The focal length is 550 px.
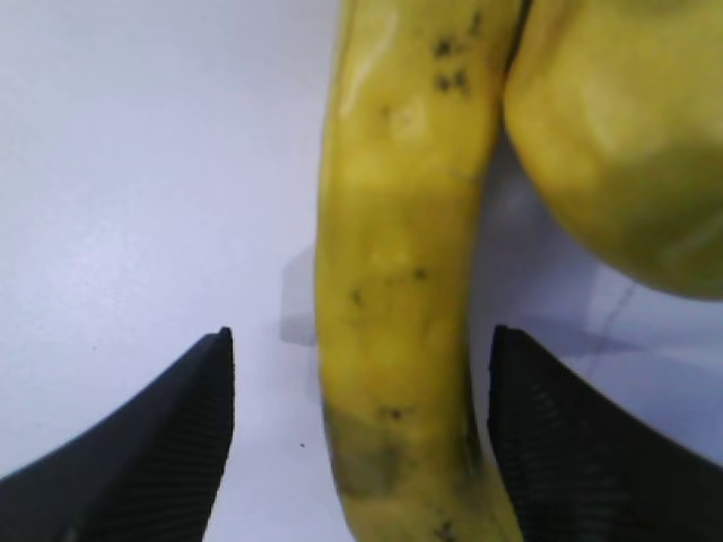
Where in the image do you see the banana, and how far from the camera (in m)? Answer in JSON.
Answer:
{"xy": [397, 260], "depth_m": 0.097}

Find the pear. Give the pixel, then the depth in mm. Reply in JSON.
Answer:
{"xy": [616, 137], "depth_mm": 71}

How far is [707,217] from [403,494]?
7.6 centimetres

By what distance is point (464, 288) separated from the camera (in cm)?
10.6

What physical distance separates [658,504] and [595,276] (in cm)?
8.5

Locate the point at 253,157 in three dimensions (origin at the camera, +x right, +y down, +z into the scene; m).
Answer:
(-0.027, -0.023, 0.138)

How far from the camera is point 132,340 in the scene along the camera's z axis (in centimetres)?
15.6

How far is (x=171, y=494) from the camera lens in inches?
3.35

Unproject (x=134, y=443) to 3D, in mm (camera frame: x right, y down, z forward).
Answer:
(-32, 27, 77)

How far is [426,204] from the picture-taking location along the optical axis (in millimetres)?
95

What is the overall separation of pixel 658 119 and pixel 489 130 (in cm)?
3.1

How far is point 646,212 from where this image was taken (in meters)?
0.073

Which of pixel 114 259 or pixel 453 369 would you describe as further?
pixel 114 259

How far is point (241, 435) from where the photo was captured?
0.162 meters

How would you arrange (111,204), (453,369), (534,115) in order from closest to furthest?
1. (534,115)
2. (453,369)
3. (111,204)

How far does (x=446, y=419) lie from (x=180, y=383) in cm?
5.0

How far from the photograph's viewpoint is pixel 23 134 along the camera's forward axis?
14.1 cm

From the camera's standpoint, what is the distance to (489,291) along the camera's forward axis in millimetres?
144

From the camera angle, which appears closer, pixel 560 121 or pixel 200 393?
pixel 560 121
